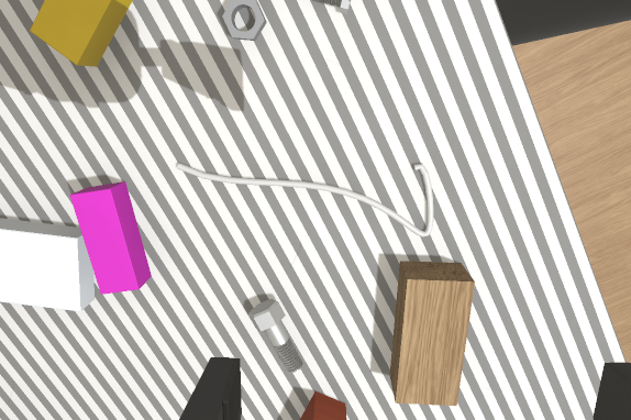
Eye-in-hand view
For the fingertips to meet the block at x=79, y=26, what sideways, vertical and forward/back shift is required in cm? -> 18.0 centimeters to the left, 11.7 centimeters up, 26.0 centimeters forward
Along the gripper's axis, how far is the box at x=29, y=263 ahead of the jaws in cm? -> 27.5 centimeters
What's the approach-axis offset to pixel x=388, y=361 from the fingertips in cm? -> 29.4 centimeters
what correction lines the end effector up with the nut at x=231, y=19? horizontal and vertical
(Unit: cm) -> 8.0 centimeters to the left, 12.4 centimeters up
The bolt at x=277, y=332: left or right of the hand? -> left
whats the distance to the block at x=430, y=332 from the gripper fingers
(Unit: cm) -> 27.8 centimeters
